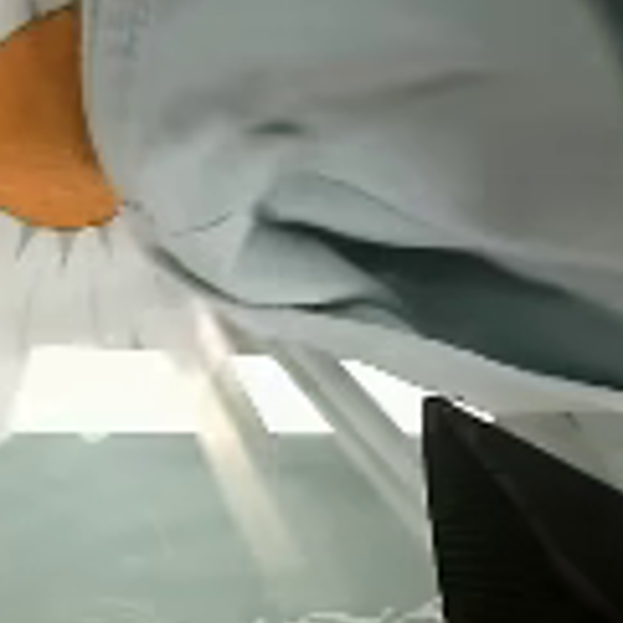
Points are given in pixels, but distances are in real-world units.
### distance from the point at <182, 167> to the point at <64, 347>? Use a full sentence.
The direct distance between the point at <182, 167> and the point at <64, 347> works out to 39 mm.

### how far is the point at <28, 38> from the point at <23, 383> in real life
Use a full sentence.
As the crow flies, the point at <23, 383> to the point at <28, 38> is 63 mm.

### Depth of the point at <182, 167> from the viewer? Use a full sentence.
The camera is separated from the point at <182, 167> by 201 mm.

